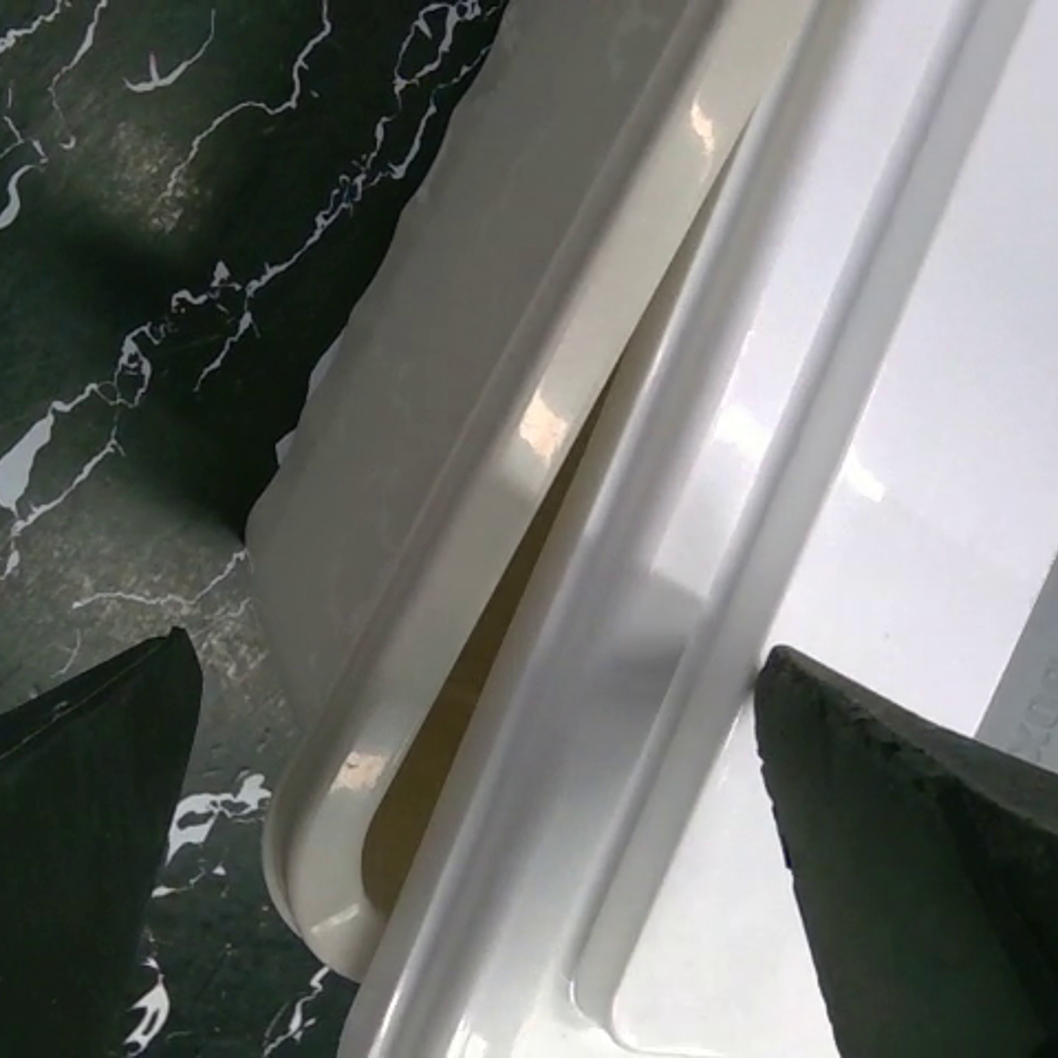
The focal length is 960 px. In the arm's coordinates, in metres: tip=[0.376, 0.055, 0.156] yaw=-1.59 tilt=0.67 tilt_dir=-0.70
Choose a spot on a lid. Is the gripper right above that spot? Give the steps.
Lid: pixel (979, 333)
Going straight down, the gripper lands at: (468, 651)
Error right in the image ≈ 0.087 m
Error up in the image ≈ 0.046 m
Image right, in the arm's axes = (cos(yaw), sin(yaw)) = (cos(-1.59), sin(-1.59)) = (-0.019, -1.000)
Image up, in the arm's axes = (-sin(yaw), cos(yaw)) = (1.000, -0.019)
Move = error right × image right + error up × image up = 0.087 × (-0.019, -1.000) + 0.046 × (1.000, -0.019) = (0.044, -0.088) m
Goal = tip + move = (0.376, 0.055) + (0.044, -0.088) = (0.420, -0.033) m
Distance to move = √(0.044² + (-0.088)²) = 0.098 m
Lined up (within 0.02 m)? 0.098 ≥ 0.02, so no
